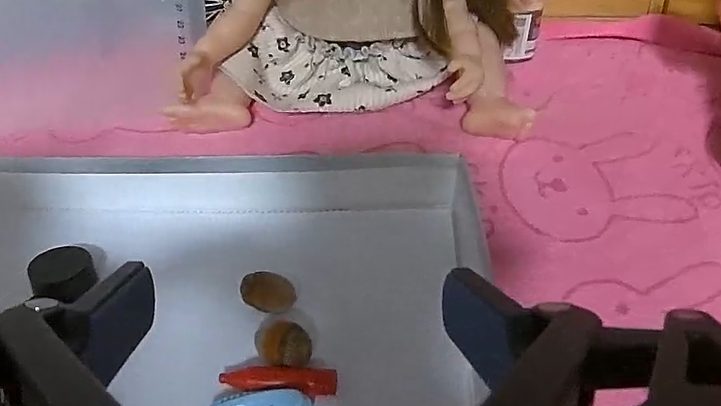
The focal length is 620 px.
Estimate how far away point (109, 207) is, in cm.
31.0
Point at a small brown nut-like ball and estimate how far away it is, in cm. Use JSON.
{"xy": [281, 343], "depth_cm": 22.7}
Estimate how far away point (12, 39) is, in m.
0.380
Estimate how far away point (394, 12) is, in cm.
35.0
